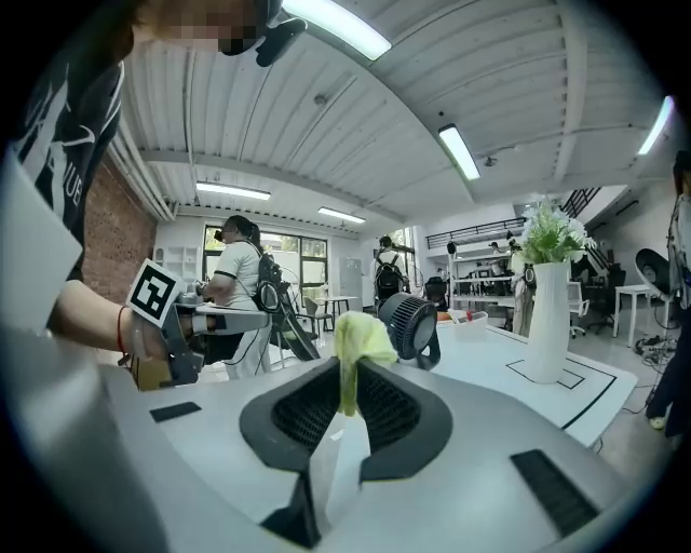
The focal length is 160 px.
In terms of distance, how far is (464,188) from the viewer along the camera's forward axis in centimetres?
236.8

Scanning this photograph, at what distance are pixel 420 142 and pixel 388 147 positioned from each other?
44.4cm

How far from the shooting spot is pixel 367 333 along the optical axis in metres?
0.10

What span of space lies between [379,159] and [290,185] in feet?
4.83

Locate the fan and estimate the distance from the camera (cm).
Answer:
[410, 323], 30.2 cm

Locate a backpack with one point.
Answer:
[268, 283]

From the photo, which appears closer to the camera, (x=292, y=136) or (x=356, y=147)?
(x=292, y=136)

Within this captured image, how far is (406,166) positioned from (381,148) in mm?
590

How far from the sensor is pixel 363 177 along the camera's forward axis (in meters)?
2.56

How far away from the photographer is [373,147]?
186.0 cm

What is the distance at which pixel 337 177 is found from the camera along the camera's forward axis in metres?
2.54

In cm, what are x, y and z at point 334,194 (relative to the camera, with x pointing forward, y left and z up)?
(288.6, 27.7, 159.2)

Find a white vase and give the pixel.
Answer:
(549, 319)

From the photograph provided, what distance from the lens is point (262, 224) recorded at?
3824 millimetres

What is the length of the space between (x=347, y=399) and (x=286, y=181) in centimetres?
293.4

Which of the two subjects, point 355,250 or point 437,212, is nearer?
point 437,212

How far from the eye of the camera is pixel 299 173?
7.720ft

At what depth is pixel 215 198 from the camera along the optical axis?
262.8 centimetres

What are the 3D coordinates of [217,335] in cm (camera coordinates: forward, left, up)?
(17.5, 17.3, -7.5)

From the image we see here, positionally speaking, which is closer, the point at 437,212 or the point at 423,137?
the point at 423,137
